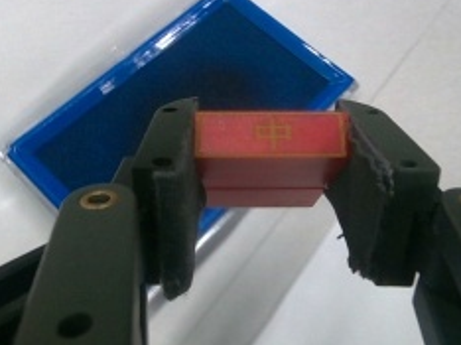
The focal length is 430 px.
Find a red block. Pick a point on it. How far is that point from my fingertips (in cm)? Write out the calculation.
Where the fingertips would meet: pixel (255, 157), depth ≈ 10.8 cm
Red block: pixel (272, 154), depth ≈ 8.1 cm
Forward = object depth - fingertip depth = 8.1 - 10.8 = -2.7 cm
Right of the fingertips ≈ 0.2 cm
Down from the fingertips ≈ 0.1 cm
Total distance = √(forward² + right² + down²) = √((-2.7)² + 0.2² + 0.1²) = 2.7 cm
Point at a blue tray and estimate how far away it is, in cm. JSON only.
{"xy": [225, 58], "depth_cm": 19.9}
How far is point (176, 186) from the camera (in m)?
0.07
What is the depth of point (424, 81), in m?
0.22
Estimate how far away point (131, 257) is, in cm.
6.0
